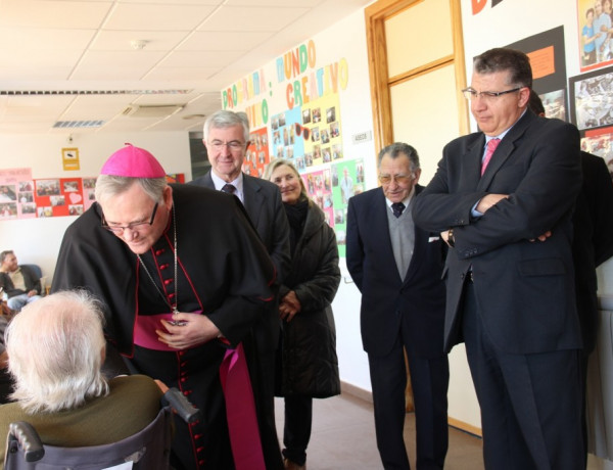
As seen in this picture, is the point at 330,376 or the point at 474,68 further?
the point at 330,376

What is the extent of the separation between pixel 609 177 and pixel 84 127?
940cm

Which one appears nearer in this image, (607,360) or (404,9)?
(607,360)

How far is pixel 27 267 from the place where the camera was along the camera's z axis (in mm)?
10766

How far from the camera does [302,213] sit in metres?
3.76

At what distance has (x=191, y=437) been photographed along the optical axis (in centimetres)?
214

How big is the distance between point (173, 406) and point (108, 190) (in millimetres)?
632

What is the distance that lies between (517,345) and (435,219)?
1.72ft

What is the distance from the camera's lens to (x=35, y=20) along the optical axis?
5047 mm

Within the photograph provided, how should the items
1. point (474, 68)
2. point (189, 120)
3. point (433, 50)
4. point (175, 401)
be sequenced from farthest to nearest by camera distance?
point (189, 120)
point (433, 50)
point (474, 68)
point (175, 401)

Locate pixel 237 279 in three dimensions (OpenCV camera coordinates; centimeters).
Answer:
(-22, 14, 224)

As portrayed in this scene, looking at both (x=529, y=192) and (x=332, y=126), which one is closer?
(x=529, y=192)

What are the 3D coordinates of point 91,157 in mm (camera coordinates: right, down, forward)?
(-3597, -1290, 11656)

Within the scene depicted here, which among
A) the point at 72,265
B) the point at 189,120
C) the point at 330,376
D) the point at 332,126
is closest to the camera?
the point at 72,265

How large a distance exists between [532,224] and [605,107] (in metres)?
1.12

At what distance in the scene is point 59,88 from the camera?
7672mm

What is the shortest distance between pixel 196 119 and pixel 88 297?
902cm

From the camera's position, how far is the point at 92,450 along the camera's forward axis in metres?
1.46

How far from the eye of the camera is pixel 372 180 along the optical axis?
17.1 feet

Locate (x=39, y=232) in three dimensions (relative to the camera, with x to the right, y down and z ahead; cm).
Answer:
(-436, -4, 1138)

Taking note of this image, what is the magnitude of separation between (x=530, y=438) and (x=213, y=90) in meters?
6.78

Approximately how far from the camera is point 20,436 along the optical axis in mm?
1347

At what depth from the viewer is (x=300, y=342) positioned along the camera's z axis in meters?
3.57
